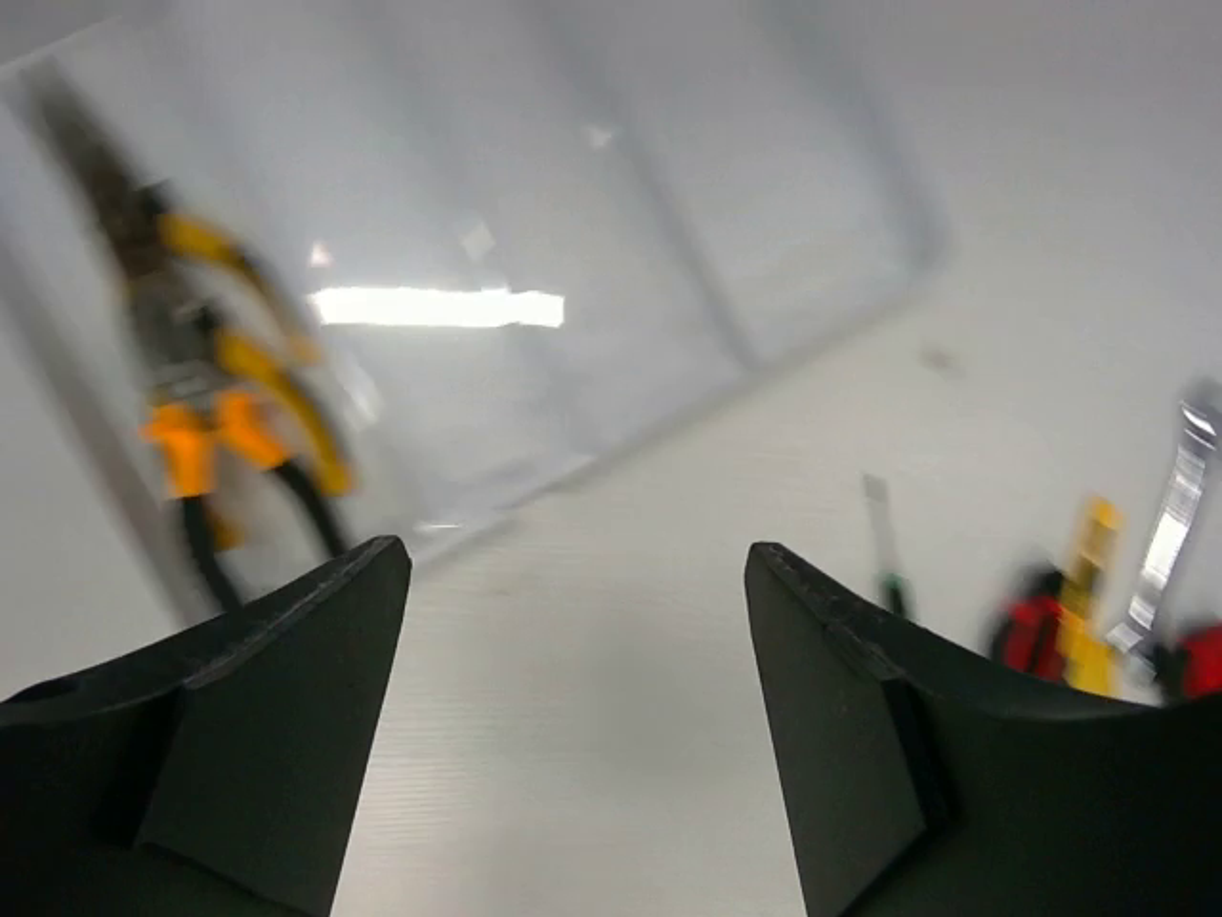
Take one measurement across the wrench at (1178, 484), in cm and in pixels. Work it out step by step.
True size ≈ 14.0 cm
Edges: (1129, 656), (1209, 381)
Size in the image = √((1209 − 1129)² + (656 − 381)²) = 286 px
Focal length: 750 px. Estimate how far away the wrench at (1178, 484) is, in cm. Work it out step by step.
Depth = focal length × true size ÷ size in the image = 750 × 14.0 ÷ 286 = 36.7 cm
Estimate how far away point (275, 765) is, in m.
0.092
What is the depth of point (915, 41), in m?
0.329
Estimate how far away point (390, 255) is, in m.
0.311
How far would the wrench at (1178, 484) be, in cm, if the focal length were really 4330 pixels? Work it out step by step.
Depth = focal length × true size ÷ size in the image = 4330 × 14.0 ÷ 286 = 212.0 cm
